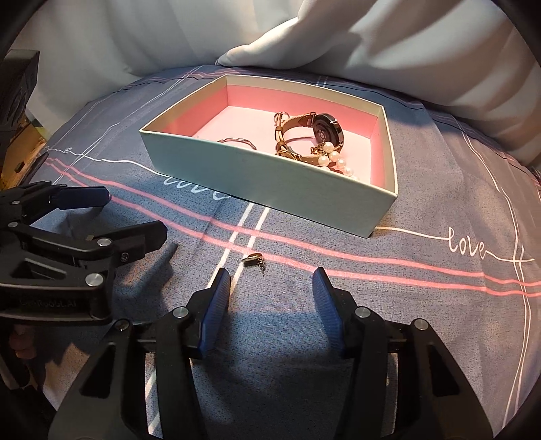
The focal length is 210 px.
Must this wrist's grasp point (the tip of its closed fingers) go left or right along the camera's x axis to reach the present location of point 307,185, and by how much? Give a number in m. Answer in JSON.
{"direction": "right", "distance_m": 0.022}

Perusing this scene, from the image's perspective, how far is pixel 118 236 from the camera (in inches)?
3.39

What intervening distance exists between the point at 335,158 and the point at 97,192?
0.22m

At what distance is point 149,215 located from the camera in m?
0.15

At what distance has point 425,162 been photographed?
187mm

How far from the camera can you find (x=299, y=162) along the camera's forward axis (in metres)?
0.12

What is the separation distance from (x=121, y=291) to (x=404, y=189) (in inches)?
9.72

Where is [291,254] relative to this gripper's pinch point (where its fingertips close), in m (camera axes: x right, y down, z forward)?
(0.013, -0.013, 0.006)

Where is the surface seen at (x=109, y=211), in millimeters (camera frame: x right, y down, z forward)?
(-148, -7, 149)

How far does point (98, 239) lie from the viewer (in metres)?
0.07

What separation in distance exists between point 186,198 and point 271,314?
0.361 feet

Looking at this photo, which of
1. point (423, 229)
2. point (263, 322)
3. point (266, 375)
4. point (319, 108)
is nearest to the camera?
point (266, 375)

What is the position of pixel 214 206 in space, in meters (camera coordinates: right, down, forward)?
(-0.043, -0.010, 0.157)

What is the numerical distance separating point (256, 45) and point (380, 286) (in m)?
0.38

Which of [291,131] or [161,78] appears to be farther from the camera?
[161,78]

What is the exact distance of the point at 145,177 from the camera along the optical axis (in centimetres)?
17.2

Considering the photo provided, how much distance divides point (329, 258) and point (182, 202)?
0.12 metres

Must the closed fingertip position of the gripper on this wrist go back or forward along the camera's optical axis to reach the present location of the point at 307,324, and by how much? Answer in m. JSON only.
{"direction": "back", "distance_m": 0.023}

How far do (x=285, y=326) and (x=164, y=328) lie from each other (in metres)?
0.07

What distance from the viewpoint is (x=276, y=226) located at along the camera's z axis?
148 mm

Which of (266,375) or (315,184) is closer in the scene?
(266,375)

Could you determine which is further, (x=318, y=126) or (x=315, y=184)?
(x=318, y=126)

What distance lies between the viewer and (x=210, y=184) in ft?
0.53

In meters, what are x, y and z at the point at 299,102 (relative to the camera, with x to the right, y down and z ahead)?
(0.035, -0.140, 0.222)

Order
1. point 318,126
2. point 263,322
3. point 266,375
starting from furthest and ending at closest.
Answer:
point 318,126
point 263,322
point 266,375

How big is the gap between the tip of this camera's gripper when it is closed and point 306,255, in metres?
0.03

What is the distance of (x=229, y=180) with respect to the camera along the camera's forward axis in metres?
0.15
